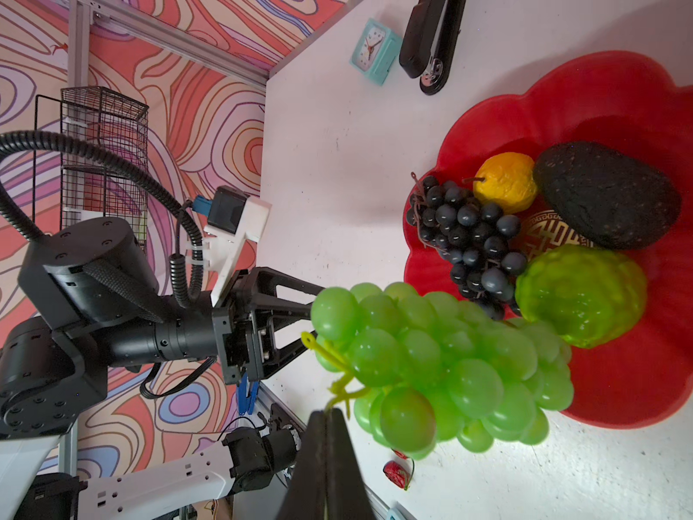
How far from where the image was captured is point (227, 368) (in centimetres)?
22.8

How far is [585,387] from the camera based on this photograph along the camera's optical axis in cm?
22.9

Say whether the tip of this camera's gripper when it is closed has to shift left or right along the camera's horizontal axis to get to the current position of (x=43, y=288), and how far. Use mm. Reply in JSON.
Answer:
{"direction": "left", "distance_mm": 194}

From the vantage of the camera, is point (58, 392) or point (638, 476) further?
point (638, 476)

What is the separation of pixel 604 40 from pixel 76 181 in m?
0.776

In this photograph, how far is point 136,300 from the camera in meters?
0.210

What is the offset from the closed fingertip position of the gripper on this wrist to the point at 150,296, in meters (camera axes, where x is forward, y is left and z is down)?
(0.128, 0.148, -0.023)

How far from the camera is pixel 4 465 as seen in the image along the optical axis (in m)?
0.213

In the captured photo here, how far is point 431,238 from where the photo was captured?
0.308 meters

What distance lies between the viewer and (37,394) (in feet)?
0.641

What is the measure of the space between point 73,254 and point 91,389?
0.105 meters

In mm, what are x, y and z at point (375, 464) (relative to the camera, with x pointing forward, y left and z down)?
(426, -40, 277)

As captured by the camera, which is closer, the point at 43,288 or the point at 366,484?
the point at 43,288

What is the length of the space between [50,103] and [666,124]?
0.850 meters

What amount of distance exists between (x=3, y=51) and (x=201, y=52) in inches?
13.45

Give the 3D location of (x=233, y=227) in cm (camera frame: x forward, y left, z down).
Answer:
(23.3, 9.3, -2.5)

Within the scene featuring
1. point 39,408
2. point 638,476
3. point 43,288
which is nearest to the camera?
point 43,288

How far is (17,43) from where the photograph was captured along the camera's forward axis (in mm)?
481

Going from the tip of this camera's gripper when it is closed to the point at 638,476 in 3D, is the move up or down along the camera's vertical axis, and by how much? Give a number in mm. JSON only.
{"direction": "down", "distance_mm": 101}

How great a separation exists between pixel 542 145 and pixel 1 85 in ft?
2.732

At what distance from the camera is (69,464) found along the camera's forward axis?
554 mm

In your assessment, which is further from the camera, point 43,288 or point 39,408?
point 39,408

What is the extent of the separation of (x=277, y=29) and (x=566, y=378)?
2.407ft

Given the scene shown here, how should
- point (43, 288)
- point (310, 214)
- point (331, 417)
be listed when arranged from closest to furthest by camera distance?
point (331, 417) < point (43, 288) < point (310, 214)

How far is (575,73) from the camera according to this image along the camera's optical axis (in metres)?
0.227

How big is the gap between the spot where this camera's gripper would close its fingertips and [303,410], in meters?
0.530

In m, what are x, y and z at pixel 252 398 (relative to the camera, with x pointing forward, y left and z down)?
(0.711, 0.237, 0.322)
